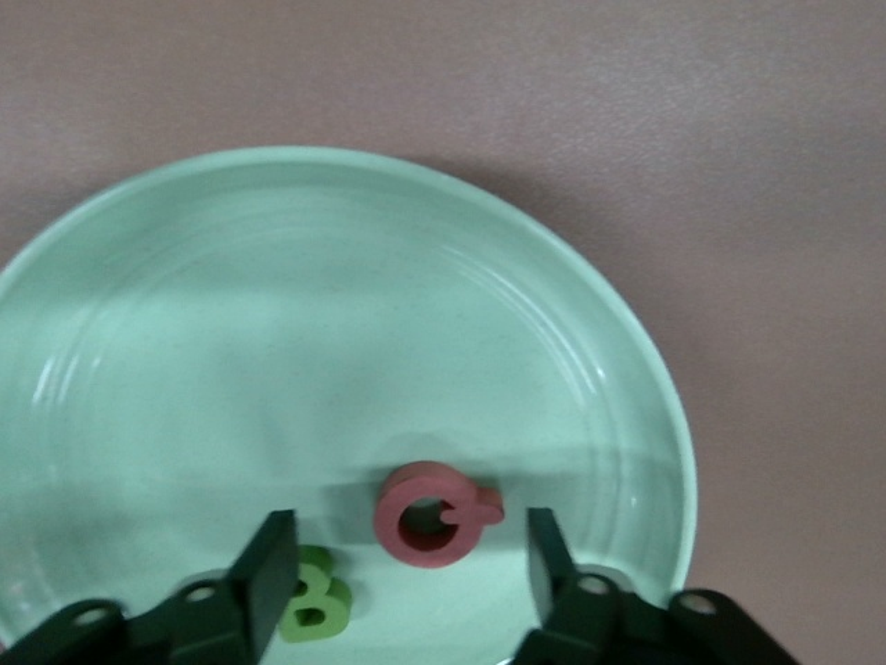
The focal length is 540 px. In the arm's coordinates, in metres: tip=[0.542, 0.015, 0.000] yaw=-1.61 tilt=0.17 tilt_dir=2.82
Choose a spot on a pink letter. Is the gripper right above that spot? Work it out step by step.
Pink letter: at (429, 517)
Spot straight below the gripper: (410, 529)
Error right in the picture ~ 0.006 m
Error up in the picture ~ 0.004 m
Picture right, in the arm's axes = (cos(yaw), sin(yaw)) = (cos(-1.61), sin(-1.61)) = (-0.039, -0.999)
Picture up, in the arm's axes = (-sin(yaw), cos(yaw)) = (0.999, -0.039)
Move = error right * picture right + error up * picture up = 0.006 * (-0.039, -0.999) + 0.004 * (0.999, -0.039) = (0.004, -0.006) m
Target = tip + move = (0.542, 0.015) + (0.004, -0.006) = (0.546, 0.009) m
Distance to move = sqrt(0.004**2 + (-0.006)**2) = 0.007 m
Lined up (within 0.02 m)? 0.007 < 0.02, so yes
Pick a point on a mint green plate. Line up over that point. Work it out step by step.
Mint green plate: at (277, 320)
Spot straight below the gripper: (410, 529)
Error right in the picture ~ -0.035 m
Error up in the picture ~ 0.067 m
Picture right, in the arm's axes = (cos(yaw), sin(yaw)) = (cos(-1.61), sin(-1.61)) = (-0.039, -0.999)
Picture up, in the arm's axes = (-sin(yaw), cos(yaw)) = (0.999, -0.039)
Move = error right * picture right + error up * picture up = -0.035 * (-0.039, -0.999) + 0.067 * (0.999, -0.039) = (0.068, 0.032) m
Target = tip + move = (0.542, 0.015) + (0.068, 0.032) = (0.610, 0.047) m
Distance to move = sqrt(0.068**2 + 0.032**2) = 0.075 m
Lined up already (within 0.02 m)? 0.075 >= 0.02, so no
